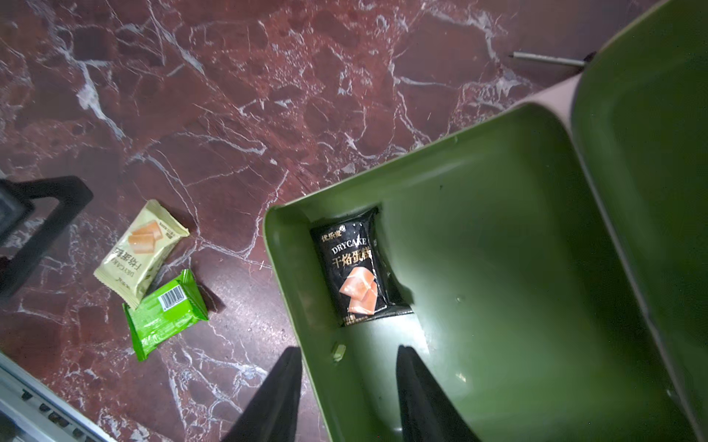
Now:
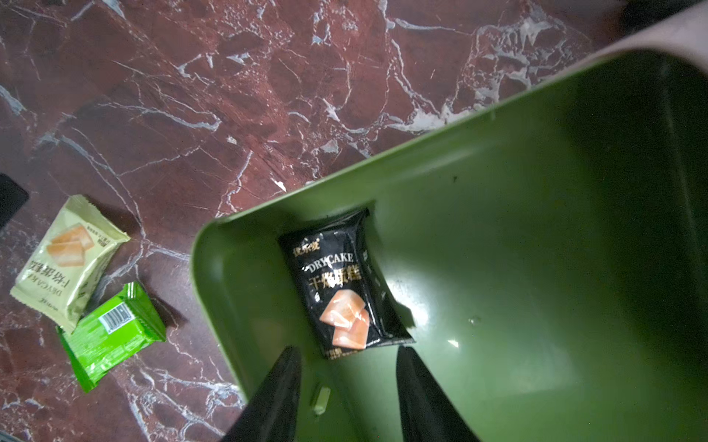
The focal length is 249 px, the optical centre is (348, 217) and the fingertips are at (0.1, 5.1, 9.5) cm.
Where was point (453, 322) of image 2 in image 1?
[443, 299]
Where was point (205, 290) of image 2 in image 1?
[271, 250]
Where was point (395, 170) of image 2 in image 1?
[396, 179]
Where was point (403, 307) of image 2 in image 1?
[404, 286]
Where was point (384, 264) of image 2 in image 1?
[389, 251]
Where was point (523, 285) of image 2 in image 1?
[495, 270]
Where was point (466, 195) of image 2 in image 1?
[449, 199]
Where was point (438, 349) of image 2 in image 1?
[432, 321]
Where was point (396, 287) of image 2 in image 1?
[398, 269]
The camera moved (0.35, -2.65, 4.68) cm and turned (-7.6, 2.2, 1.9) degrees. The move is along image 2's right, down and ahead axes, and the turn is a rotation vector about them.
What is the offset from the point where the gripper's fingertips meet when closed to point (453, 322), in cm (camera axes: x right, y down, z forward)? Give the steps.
In image 1: (443, 299)
Lens distortion: small
Corrected for the turn = (443, 299) rotated by (7.6, -2.2, -1.9) degrees = (431, 260)
Disparity in y = 260 − 322 = -62 px
Pixels from centre = 260 − 217 = 43 px
Depth = (focal length × move down − pixels from centre × move ahead) ÷ disparity = (249 × (-2.65) − 43 × 4.68) ÷ (-62) = (-659.85 − 201.24) ÷ (-62) = -861.09 ÷ (-62) = 13.9 cm
Right of the camera ≈ 5.9 cm
Down from the camera ≈ 5.5 cm
Offset = (right, down, depth) − fingertips = (5.9, 5.5, 13.9) − (0.1, 5.1, 9.5) = (5.8, 0.4, 4.4) cm
Would the fingertips close on that exact spot? no
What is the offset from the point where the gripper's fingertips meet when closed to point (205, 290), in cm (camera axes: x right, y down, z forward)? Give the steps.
In image 1: (271, 250)
Lens distortion: small
Corrected for the turn = (271, 250) rotated by (7.6, -2.2, -1.9) degrees = (262, 220)
Disparity in y = 220 − 290 = -70 px
Pixels from centre = 220 − 217 = 3 px
Depth = (focal length × move down − pixels from centre × move ahead) ÷ disparity = (249 × (-2.65) − 3 × 4.68) ÷ (-70) = (-659.85 − 14.04) ÷ (-70) = -673.89 ÷ (-70) = 9.6 cm
Right of the camera ≈ -5.5 cm
Down from the camera ≈ 2.6 cm
Offset = (right, down, depth) − fingertips = (-5.5, 2.6, 9.6) − (0.1, 5.1, 9.5) = (-5.6, -2.5, 0.1) cm
Would the fingertips close on that exact spot? no
